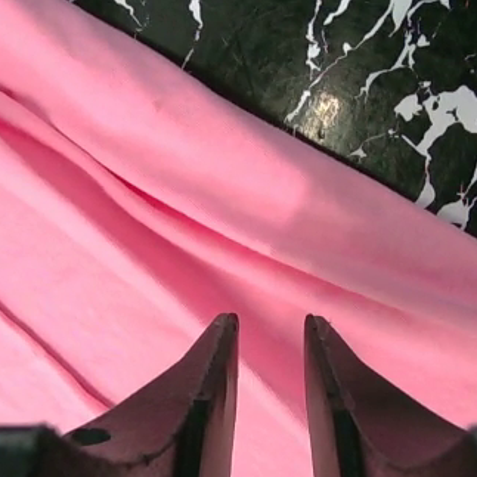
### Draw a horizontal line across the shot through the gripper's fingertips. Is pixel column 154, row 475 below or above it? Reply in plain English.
In the shot, pixel column 154, row 475 is below the gripper's fingertips.

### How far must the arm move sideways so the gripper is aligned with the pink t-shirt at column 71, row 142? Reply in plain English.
Just about 0.070 m left.

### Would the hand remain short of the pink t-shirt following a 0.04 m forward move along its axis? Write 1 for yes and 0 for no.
1

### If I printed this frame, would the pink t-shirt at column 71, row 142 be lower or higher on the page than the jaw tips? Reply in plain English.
The pink t-shirt at column 71, row 142 is higher in the frame.

